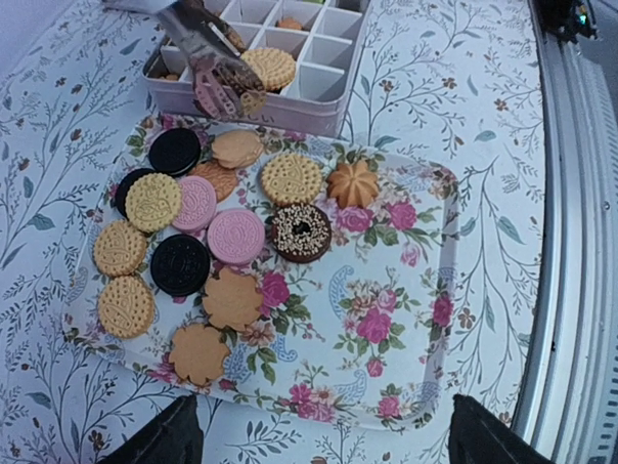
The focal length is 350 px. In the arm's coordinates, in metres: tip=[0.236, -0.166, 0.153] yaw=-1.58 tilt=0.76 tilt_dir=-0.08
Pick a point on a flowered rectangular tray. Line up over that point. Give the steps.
Flowered rectangular tray: at (346, 343)
Where the gripper would land: (312, 379)
Gap right in the picture: about 0.025 m
Gap up in the picture: about 0.025 m
Picture right, in the arm's axes = (cos(yaw), sin(yaw)) = (cos(-1.58), sin(-1.58)) = (-0.009, -1.000)
Picture up, in the arm's axes = (-sin(yaw), cos(yaw)) = (1.000, -0.009)
Move = gap right * picture right + gap up * picture up = 0.025 * (-0.009, -1.000) + 0.025 * (1.000, -0.009) = (0.025, -0.025) m
Goal = tip + move = (0.236, -0.166) + (0.025, -0.025) = (0.261, -0.191) m
Distance to move = sqrt(0.025^2 + (-0.025)^2) = 0.035 m
Lined up to begin with (within 0.02 m)? 0.035 >= 0.02, so no
